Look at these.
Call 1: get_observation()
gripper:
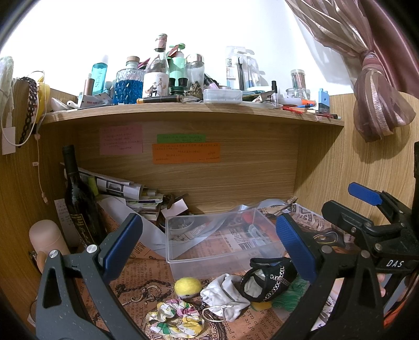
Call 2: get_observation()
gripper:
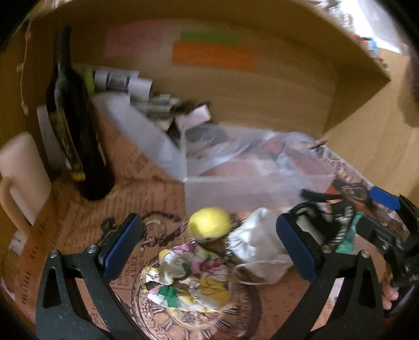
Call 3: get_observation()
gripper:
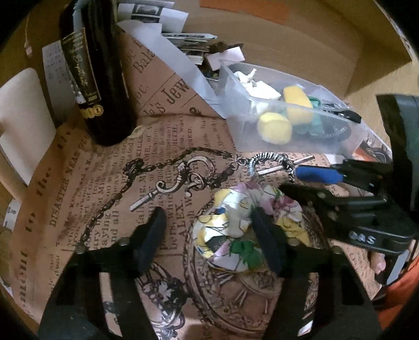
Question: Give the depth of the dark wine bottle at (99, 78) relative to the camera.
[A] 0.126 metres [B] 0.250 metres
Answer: [A] 0.126 metres

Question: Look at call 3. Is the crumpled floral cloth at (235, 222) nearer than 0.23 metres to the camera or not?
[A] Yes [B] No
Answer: [A] Yes

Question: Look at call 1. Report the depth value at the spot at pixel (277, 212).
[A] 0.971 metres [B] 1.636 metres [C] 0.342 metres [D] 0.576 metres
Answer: [D] 0.576 metres

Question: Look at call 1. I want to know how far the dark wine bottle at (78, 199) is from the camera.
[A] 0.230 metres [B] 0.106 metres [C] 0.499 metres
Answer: [A] 0.230 metres

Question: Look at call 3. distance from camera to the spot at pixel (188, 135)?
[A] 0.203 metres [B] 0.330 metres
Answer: [A] 0.203 metres

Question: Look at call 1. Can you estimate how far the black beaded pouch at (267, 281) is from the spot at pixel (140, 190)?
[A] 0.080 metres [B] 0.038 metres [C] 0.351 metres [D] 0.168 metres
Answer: [C] 0.351 metres

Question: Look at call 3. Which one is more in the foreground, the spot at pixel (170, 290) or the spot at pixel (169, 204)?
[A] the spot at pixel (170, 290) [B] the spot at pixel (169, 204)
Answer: [A] the spot at pixel (170, 290)

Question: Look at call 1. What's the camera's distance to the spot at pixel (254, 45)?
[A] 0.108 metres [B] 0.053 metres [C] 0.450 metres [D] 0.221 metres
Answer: [C] 0.450 metres

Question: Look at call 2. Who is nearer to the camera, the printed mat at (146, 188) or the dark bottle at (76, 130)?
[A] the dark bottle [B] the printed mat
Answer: [A] the dark bottle

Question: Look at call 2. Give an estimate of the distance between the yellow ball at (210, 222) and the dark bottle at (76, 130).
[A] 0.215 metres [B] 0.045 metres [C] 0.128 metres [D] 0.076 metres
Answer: [A] 0.215 metres

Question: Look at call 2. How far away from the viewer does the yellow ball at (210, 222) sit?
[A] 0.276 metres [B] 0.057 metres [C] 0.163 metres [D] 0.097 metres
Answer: [C] 0.163 metres

